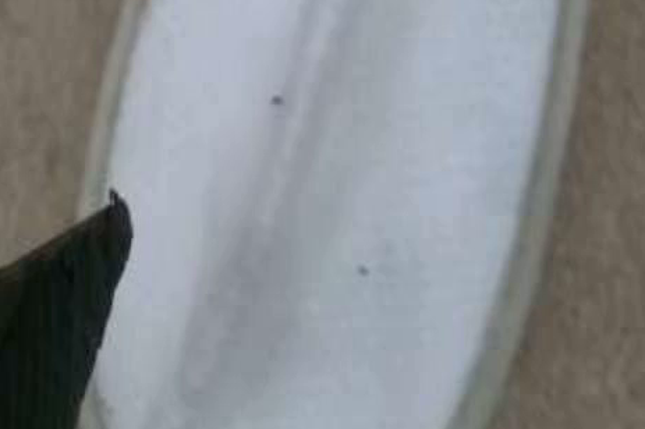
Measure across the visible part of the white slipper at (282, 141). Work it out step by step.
True span ≈ 12.0 cm
Edge pixels: (99, 114), (554, 182)
Span in the image = √((554 − 99)² + (182 − 114)²) = 460 px
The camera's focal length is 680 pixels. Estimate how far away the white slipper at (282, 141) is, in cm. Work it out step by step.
Distance from the camera = focal length × true span / span in the image = 680 × 12.0 / 460 = 17.7 cm
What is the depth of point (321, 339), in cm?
16.8
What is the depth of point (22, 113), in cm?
18.3
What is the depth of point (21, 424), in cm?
8.7
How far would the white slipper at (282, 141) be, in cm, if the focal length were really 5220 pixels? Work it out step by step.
Distance from the camera = focal length × true span / span in the image = 5220 × 12.0 / 460 = 136.2 cm
